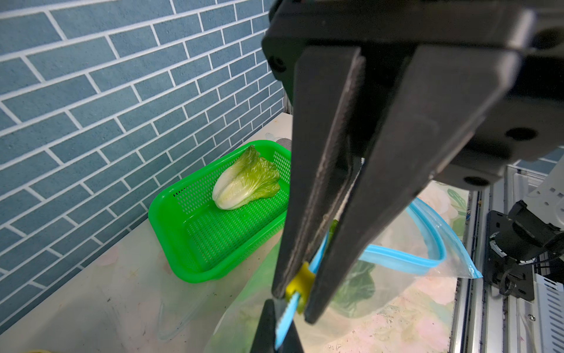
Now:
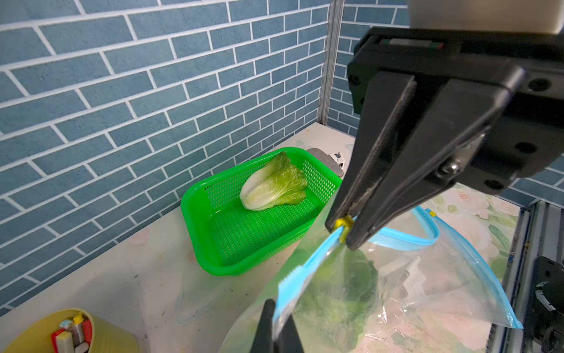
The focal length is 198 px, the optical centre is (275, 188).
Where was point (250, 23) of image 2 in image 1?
[198, 14]
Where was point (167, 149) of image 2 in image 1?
[125, 158]
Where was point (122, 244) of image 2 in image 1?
[89, 269]
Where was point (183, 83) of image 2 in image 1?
[132, 84]
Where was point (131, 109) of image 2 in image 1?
[73, 119]
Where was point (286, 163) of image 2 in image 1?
[255, 157]
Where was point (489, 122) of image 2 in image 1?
moved
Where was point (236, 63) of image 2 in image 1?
[189, 57]
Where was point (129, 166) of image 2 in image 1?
[83, 182]
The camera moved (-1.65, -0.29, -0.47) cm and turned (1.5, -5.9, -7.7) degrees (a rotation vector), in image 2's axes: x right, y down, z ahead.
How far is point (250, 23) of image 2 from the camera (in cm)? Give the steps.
Same point in image 1: (198, 14)
Lens distortion: small, but non-square pixels can throw off triangulation
Depth: about 50.8 cm
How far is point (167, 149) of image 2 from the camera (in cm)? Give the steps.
Same point in image 1: (125, 158)
Lens distortion: small
With the camera's turn undone = (125, 158) rotated by (-1.5, 5.9, 7.7) degrees = (160, 148)
Disparity in x = 160 - 167 = -7 px, too small to triangulate
Depth: about 51.1 cm
